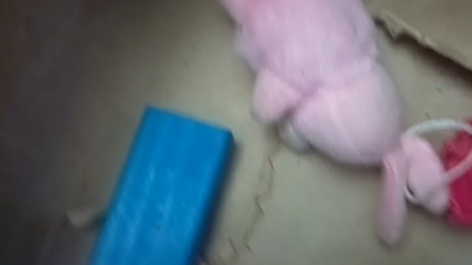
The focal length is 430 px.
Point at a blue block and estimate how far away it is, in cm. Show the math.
Position in the image: (153, 238)
Edges: (115, 193), (209, 228)
Size in the image = √((209 − 115)² + (228 − 193)²) = 100 px
Real size ≈ 3.3 cm
Depth = focal length × real size ÷ size in the image = 430 × 3.3 ÷ 100 = 14.2 cm
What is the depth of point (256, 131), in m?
0.16
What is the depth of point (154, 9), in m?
0.17
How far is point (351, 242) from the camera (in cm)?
15.9
